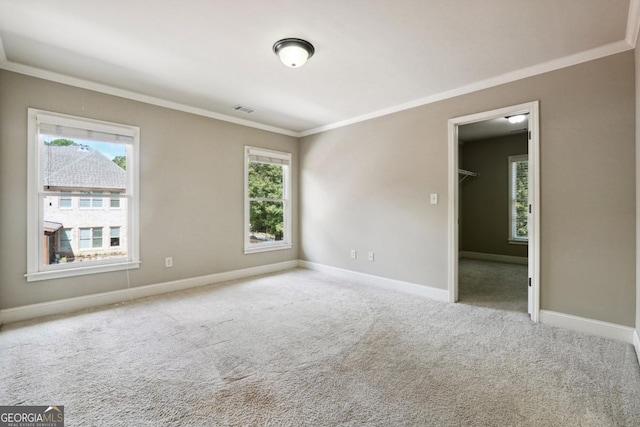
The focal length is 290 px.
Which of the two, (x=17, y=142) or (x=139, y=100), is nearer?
(x=17, y=142)

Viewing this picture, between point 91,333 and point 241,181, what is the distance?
269cm

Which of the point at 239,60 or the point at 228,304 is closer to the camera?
the point at 239,60

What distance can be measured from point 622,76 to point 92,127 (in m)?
5.20

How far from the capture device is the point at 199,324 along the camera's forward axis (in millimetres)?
2779

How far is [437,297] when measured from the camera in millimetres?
3574

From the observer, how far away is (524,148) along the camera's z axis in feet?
18.8

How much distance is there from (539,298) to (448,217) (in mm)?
1189

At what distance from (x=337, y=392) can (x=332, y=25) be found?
257 cm

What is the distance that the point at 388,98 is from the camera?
12.1 feet

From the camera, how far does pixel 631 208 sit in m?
2.41

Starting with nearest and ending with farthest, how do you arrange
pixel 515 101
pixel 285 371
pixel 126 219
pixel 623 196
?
pixel 285 371, pixel 623 196, pixel 515 101, pixel 126 219

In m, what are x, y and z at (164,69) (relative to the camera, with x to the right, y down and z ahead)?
(-1.57, -1.46, 2.92)

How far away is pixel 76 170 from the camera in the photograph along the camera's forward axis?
3.19 m

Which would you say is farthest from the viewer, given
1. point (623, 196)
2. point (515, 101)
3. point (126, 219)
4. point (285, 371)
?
point (126, 219)

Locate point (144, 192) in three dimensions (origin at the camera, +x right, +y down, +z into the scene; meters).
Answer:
(-2.20, -0.26, 3.62)

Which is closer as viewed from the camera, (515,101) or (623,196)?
(623,196)

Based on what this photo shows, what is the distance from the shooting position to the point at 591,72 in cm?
258

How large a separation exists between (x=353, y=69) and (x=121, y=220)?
3222mm

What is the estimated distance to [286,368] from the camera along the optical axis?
6.62 ft

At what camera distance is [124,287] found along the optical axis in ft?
11.5

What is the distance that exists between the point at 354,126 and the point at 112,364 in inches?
157

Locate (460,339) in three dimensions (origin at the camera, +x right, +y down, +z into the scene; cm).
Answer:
(120, 108, 247)
